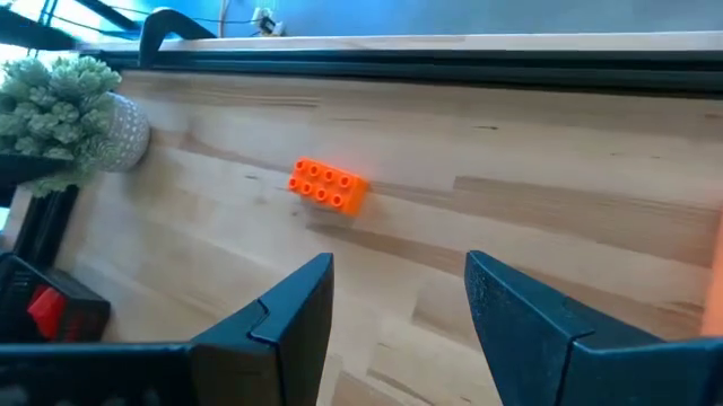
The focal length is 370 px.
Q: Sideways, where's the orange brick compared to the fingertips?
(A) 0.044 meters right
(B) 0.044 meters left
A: B
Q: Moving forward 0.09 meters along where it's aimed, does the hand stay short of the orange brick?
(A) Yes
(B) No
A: A
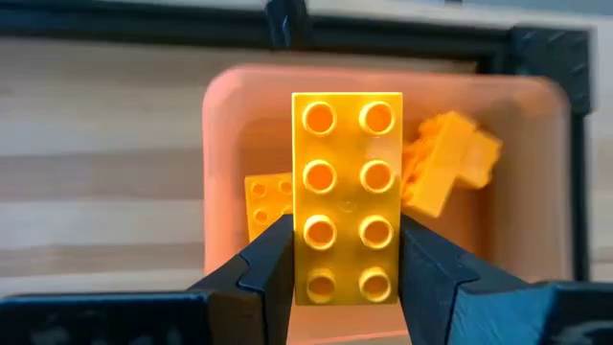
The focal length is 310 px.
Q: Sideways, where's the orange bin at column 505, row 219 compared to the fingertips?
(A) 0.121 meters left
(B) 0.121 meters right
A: B
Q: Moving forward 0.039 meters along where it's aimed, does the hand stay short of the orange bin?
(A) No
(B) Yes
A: B
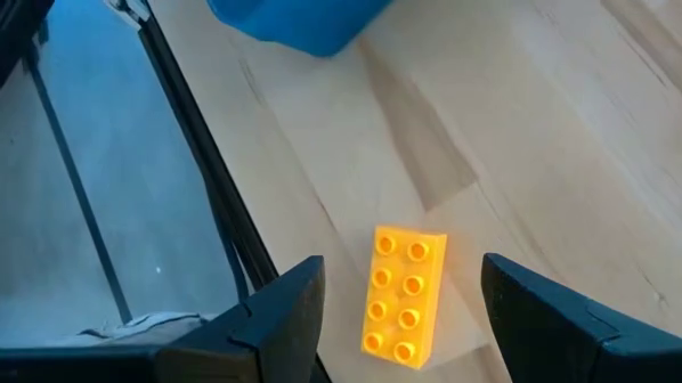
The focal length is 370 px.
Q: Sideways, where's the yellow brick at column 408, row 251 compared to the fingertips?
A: 0.006 meters right
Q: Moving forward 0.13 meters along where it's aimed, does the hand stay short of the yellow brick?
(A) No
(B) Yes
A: A
